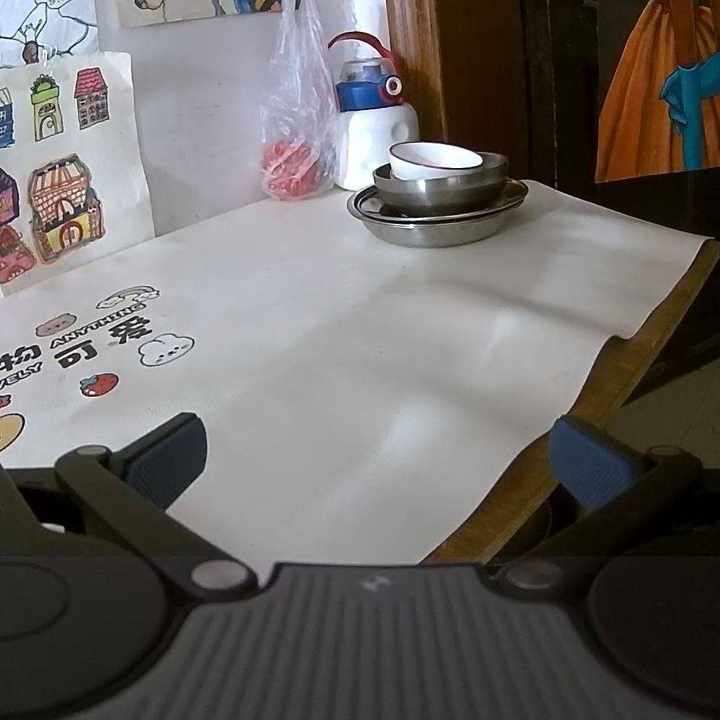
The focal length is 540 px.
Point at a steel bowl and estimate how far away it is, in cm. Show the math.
Pixel: (462, 192)
Edge pixels: (379, 194), (505, 180)
Span in pixels = sqrt((505 - 379)^2 + (194 - 180)^2) = 127 px
True span: about 11.2 cm
Distance = focal length * true span / span in pixels = 540 * 11.2 / 127 = 47.6 cm
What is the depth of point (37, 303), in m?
0.44
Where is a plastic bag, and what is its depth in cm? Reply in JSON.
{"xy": [297, 114], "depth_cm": 57.5}
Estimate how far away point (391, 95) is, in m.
0.60
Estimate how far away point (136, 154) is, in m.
0.54
